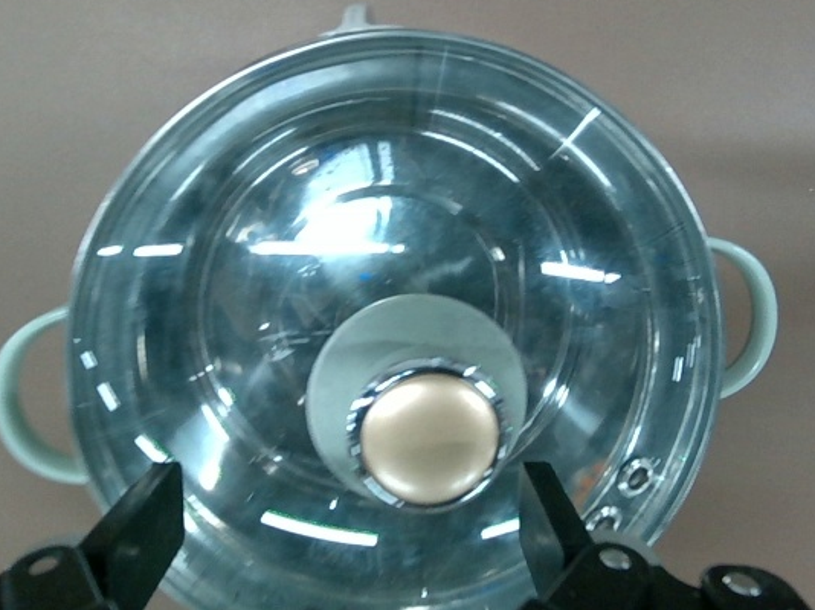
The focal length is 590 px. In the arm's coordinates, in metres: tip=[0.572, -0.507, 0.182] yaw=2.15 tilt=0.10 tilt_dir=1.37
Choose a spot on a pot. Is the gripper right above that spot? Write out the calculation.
Pot: pixel (400, 269)
Spot straight below the gripper: (352, 475)
Gap right in the picture: about 0.019 m
Gap up in the picture: about 0.049 m
Picture right, in the arm's axes = (cos(yaw), sin(yaw)) = (cos(2.15), sin(2.15)) = (-0.547, 0.837)
Picture up, in the arm's axes = (-sin(yaw), cos(yaw)) = (-0.837, -0.547)
Move = gap right * picture right + gap up * picture up = 0.019 * (-0.547, 0.837) + 0.049 * (-0.837, -0.547) = (-0.051, -0.011) m
Target = tip + move = (0.572, -0.507) + (-0.051, -0.011) = (0.521, -0.518) m
Distance to move = sqrt((-0.051)^2 + (-0.011)^2) = 0.052 m
Lined up (within 0.02 m)? 0.052 >= 0.02, so no
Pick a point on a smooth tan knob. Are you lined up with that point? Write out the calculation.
Smooth tan knob: pixel (431, 429)
Spot straight below the gripper: (352, 475)
Gap right in the picture: about 0.022 m
Gap up in the picture: about 0.015 m
Picture right, in the arm's axes = (cos(yaw), sin(yaw)) = (cos(2.15), sin(2.15)) = (-0.547, 0.837)
Picture up, in the arm's axes = (-sin(yaw), cos(yaw)) = (-0.837, -0.547)
Move = gap right * picture right + gap up * picture up = 0.022 * (-0.547, 0.837) + 0.015 * (-0.837, -0.547) = (-0.025, 0.010) m
Target = tip + move = (0.572, -0.507) + (-0.025, 0.010) = (0.547, -0.497) m
Distance to move = sqrt((-0.025)^2 + 0.010^2) = 0.027 m
Lined up (within 0.02 m)? 0.027 >= 0.02, so no
